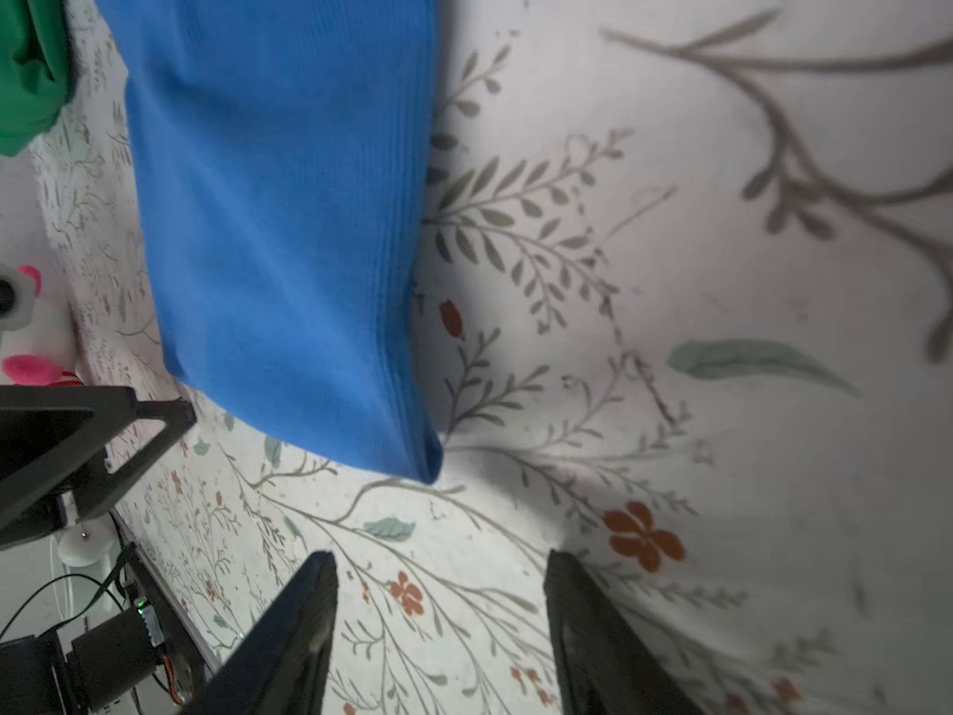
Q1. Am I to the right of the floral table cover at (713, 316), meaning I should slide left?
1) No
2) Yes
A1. 1

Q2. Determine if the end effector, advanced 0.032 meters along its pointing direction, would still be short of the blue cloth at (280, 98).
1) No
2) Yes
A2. 2

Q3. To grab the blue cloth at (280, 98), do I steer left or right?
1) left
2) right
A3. 1

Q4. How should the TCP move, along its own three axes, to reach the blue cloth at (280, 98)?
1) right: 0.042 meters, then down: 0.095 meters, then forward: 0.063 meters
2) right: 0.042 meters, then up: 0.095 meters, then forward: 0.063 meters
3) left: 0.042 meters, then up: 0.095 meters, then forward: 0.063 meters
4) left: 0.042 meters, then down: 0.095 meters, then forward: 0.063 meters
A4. 3

